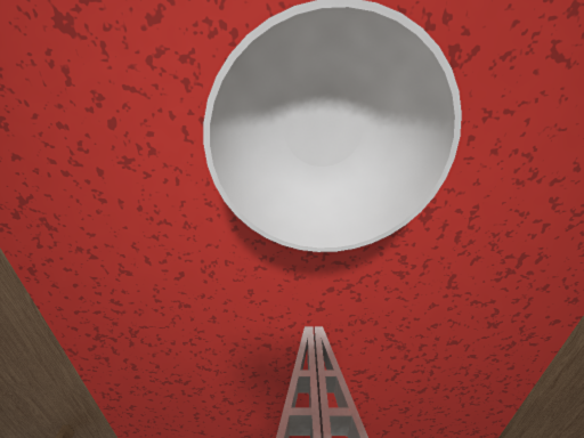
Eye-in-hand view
Which is farther from the spot the photo was taken from, point (261, 64) or the bowl at (332, 124)?
bowl at (332, 124)
Find the distance between the bowl at (332, 124) and point (261, 64). Give it in mm.
57
what is distance of point (432, 113) to the camera
Give it in mm.
163
